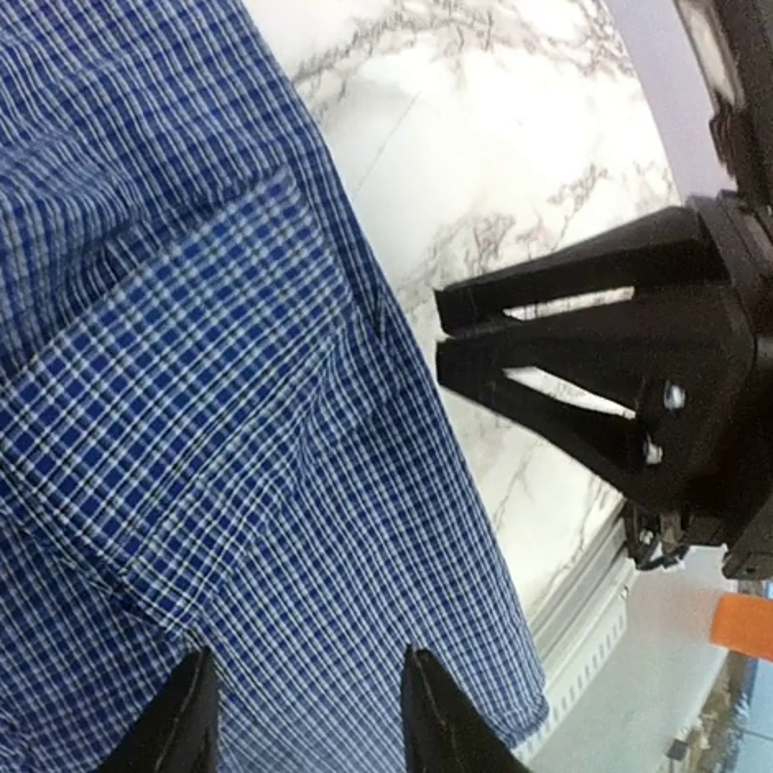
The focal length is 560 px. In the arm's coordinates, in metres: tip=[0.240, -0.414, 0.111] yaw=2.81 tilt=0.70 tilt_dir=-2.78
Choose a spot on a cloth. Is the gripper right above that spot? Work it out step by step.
Cloth: pixel (106, 418)
Where the gripper would land: (189, 583)
Offset right in the picture: about -0.020 m
Offset up in the picture: about 0.046 m
Picture right, in the arm's axes = (cos(yaw), sin(yaw)) = (cos(2.81), sin(2.81)) = (-0.946, 0.326)
Picture up, in the arm's axes = (-sin(yaw), cos(yaw)) = (-0.326, -0.946)
Move = offset right * picture right + offset up * picture up = -0.020 * (-0.946, 0.326) + 0.046 * (-0.326, -0.946) = (0.004, -0.050) m
New position = tip + move = (0.240, -0.414) + (0.004, -0.050) = (0.244, -0.464) m
Distance to move = sqrt(0.004^2 + (-0.050)^2) = 0.050 m
Lined up (within 0.02 m)? 0.050 >= 0.02, so no
